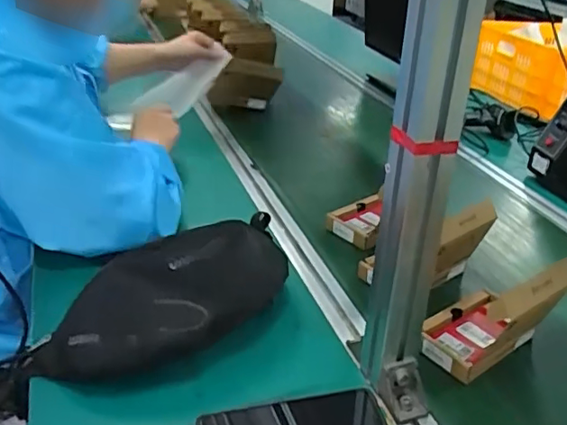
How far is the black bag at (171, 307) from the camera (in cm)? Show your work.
Endpoints: (25, 366), (288, 258)
Actual span ≈ 29.6 cm
Span in the image = sqrt((288 - 25)^2 + (366 - 258)^2) = 284 px
Focal length ≈ 580 px
Depth = focal length * actual span / span in the image = 580 * 29.6 / 284 = 60.5 cm
